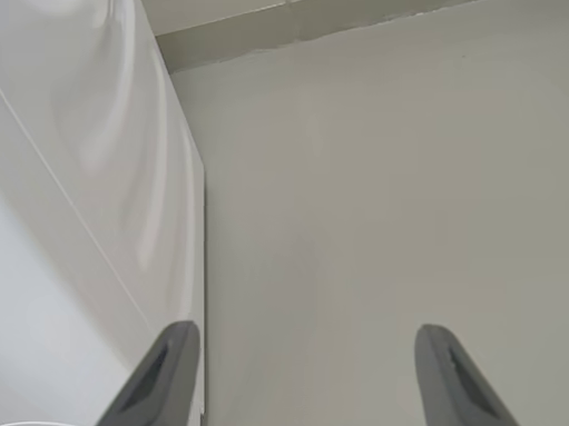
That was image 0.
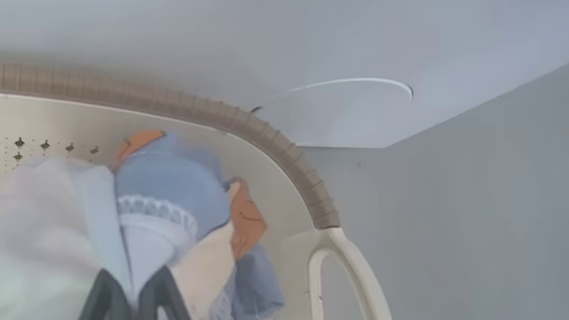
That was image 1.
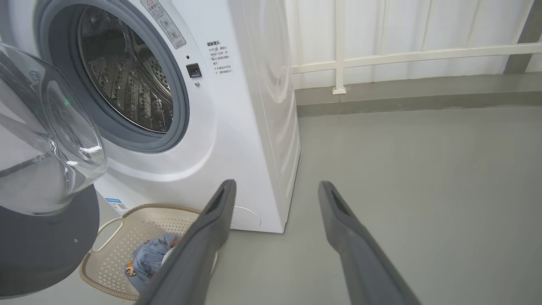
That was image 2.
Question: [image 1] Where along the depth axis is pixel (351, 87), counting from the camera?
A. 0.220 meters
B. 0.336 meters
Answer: B. 0.336 meters

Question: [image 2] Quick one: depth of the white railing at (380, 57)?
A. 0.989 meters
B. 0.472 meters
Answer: A. 0.989 meters

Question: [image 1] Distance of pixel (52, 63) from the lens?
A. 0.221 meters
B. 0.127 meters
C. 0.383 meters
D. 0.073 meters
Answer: A. 0.221 meters

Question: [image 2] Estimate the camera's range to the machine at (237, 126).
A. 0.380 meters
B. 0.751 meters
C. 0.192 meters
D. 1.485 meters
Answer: A. 0.380 meters

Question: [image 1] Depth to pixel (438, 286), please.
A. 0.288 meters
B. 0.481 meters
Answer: B. 0.481 meters

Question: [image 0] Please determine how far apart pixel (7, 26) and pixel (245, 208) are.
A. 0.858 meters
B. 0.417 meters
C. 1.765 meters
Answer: B. 0.417 meters

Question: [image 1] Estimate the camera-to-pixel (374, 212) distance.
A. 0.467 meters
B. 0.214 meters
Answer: A. 0.467 meters

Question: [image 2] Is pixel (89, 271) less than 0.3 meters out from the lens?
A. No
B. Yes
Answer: A. No

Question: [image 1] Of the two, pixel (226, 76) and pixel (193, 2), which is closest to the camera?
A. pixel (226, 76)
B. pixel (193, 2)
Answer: B. pixel (193, 2)

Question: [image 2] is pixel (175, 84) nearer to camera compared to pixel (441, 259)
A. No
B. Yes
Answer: B. Yes

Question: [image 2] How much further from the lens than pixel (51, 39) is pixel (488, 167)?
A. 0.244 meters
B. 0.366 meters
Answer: A. 0.244 meters

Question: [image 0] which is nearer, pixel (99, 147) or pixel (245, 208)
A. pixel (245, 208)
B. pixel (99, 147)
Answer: B. pixel (99, 147)

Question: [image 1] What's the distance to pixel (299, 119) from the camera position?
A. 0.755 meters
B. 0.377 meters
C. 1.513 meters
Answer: B. 0.377 meters

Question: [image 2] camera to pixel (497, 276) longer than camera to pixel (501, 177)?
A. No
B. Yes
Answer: A. No

